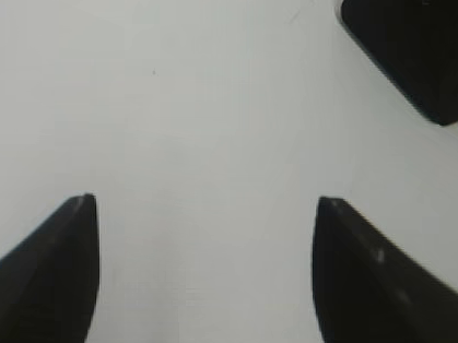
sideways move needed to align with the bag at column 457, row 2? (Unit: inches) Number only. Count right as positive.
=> 7.7
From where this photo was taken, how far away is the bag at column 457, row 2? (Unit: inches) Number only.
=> 16.3
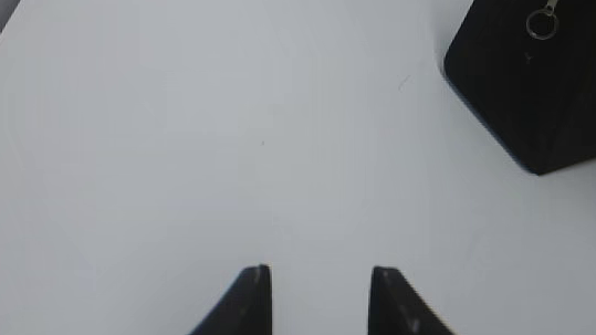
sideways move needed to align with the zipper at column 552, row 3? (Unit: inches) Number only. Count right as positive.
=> 7.1
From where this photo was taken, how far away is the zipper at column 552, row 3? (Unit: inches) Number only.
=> 16.5
